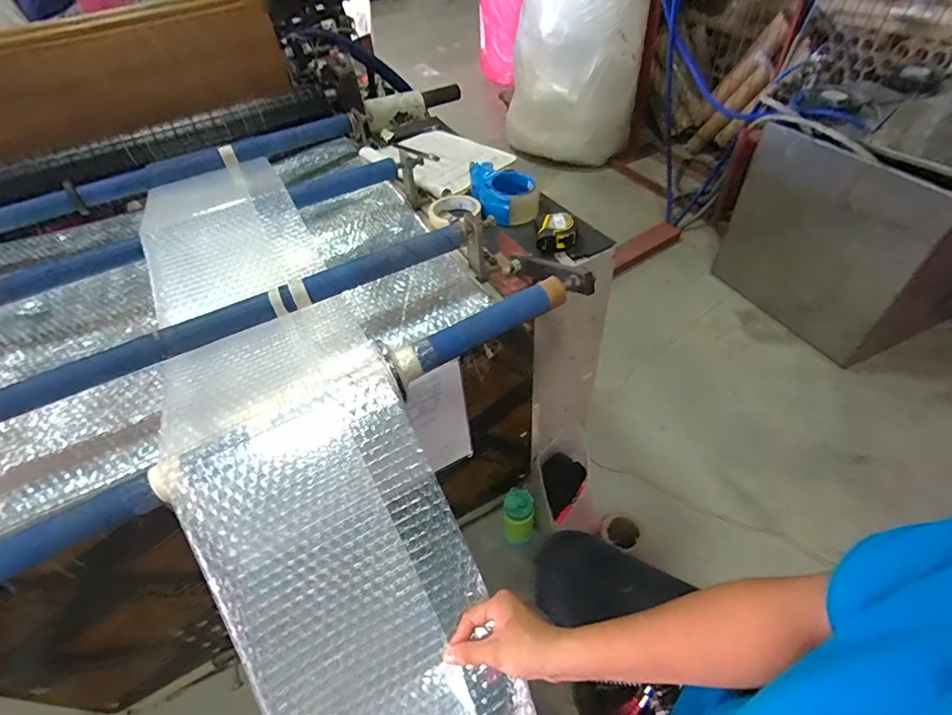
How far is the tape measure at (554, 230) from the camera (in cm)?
76.9
